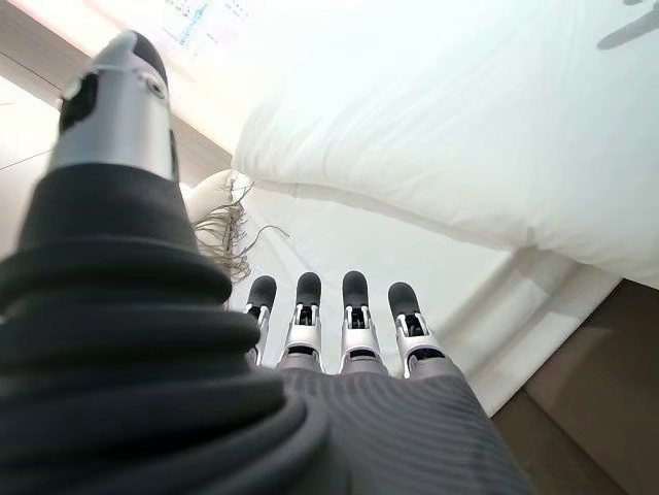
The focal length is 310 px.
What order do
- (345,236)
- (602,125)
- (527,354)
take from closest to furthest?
(602,125) → (527,354) → (345,236)

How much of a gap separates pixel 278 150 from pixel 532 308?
639 mm

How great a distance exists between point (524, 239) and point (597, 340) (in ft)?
0.55

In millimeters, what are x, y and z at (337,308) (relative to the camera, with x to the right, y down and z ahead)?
(57, 92, 498)

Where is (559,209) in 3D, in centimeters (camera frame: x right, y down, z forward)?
(24.4, -4.1, 28.6)

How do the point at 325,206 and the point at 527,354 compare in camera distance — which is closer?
the point at 527,354

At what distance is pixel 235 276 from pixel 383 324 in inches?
21.27

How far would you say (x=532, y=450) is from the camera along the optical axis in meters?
0.36

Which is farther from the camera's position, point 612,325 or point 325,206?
point 325,206

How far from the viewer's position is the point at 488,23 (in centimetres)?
38.8

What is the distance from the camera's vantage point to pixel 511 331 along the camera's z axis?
380 mm

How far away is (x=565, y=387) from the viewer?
1.196 ft

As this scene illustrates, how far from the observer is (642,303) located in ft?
1.10

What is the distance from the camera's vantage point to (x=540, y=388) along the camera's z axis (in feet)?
1.25

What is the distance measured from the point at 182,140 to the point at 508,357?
261.0cm

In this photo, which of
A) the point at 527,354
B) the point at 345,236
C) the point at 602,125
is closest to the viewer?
the point at 602,125

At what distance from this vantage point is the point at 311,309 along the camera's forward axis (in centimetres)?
15.2

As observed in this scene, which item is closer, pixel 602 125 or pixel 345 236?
pixel 602 125

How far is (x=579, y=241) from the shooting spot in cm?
28.4

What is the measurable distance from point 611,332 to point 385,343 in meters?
0.26

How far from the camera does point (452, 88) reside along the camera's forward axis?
1.265 feet

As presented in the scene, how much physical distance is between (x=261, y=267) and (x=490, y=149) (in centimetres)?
56.5

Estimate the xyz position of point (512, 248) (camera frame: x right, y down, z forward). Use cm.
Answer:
(23.7, -0.5, 34.4)
